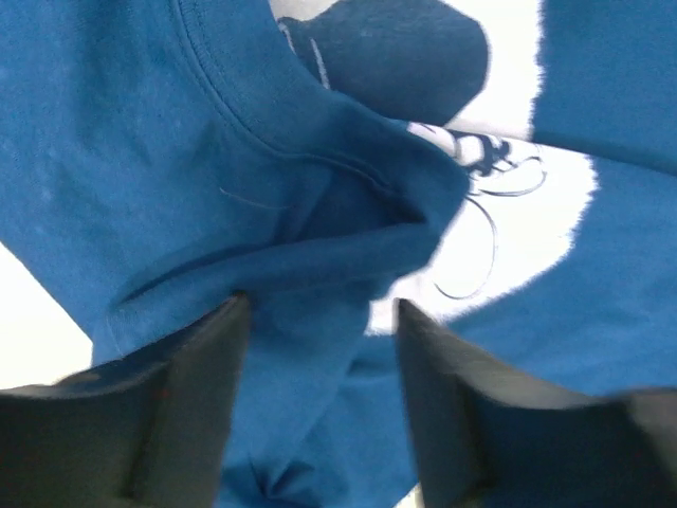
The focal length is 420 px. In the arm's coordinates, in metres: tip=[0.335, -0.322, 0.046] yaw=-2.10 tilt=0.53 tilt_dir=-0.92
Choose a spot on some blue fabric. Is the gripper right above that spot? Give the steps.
Blue fabric: at (182, 169)
Spot straight below the gripper: (315, 290)
Offset right in the picture ≈ -0.044 m
Offset up in the picture ≈ 0.047 m
Picture right, in the arm's axes = (cos(yaw), sin(yaw)) = (cos(-2.10), sin(-2.10)) = (-0.505, -0.863)
Picture up, in the arm's axes = (-sin(yaw), cos(yaw)) = (0.863, -0.505)
Move = offset right * picture right + offset up * picture up = -0.044 * (-0.505, -0.863) + 0.047 * (0.863, -0.505) = (0.063, 0.014) m
New position = tip + move = (0.335, -0.322) + (0.063, 0.014) = (0.398, -0.308) m
Length of the move = sqrt(0.063^2 + 0.014^2) = 0.065 m
Lined up (within 0.02 m)? 0.065 >= 0.02, so no
